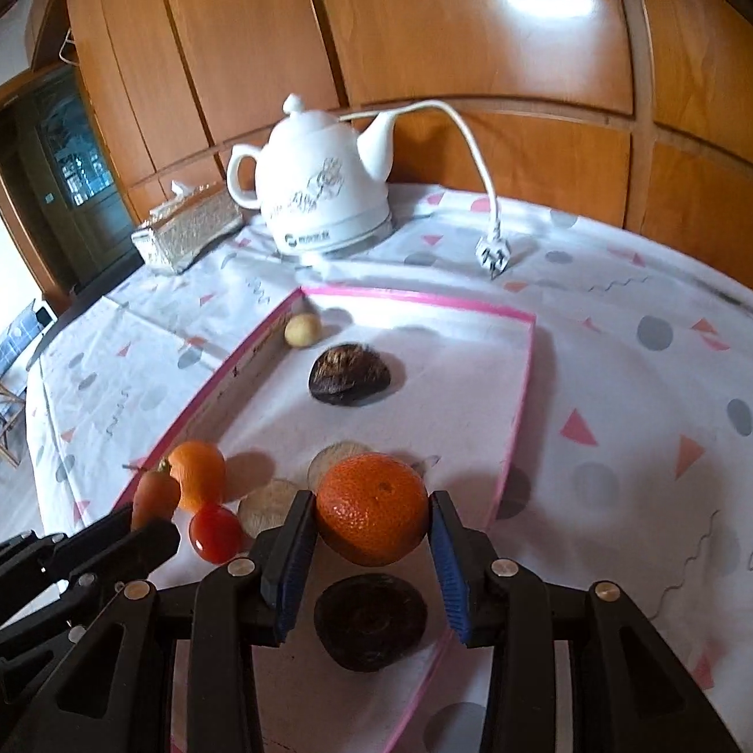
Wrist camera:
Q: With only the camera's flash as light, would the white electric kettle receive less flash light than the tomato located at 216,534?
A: yes
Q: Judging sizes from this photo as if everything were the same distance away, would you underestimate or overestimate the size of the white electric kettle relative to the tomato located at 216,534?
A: underestimate
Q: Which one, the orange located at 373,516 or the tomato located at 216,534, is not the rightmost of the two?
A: the tomato
